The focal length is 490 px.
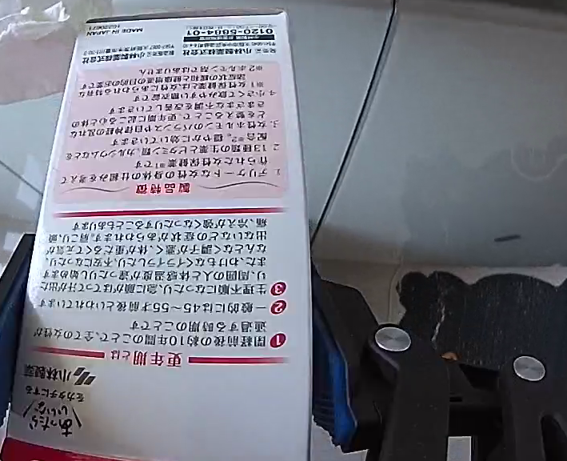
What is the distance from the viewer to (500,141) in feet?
1.18

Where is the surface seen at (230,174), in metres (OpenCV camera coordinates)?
(-0.010, -0.011, 0.097)

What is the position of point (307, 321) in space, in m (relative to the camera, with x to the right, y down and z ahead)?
(0.005, 0.016, 0.086)

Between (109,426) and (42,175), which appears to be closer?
(109,426)

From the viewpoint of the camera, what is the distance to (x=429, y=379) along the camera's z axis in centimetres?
7.7

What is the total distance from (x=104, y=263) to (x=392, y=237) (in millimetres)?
628

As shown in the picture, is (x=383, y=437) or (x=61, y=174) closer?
(x=383, y=437)

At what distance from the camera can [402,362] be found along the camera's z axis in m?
0.08

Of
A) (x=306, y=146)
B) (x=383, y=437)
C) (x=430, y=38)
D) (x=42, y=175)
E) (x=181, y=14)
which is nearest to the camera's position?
(x=383, y=437)

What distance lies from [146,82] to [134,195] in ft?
0.10

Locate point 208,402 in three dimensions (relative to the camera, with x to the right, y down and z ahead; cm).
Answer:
(-1.1, 2.9, 7.9)

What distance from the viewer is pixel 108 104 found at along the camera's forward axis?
0.10 meters

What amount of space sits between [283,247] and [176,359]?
0.091 ft

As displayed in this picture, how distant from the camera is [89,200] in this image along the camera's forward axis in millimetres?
94

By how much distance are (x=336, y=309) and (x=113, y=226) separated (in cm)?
4.6

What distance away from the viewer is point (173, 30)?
11.3 cm

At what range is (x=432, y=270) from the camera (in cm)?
92.0

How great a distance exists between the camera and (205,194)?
95 millimetres

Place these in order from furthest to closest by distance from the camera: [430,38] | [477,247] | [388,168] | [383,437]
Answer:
[477,247] → [388,168] → [430,38] → [383,437]

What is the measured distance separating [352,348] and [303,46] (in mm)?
204

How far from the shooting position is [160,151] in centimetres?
9.9
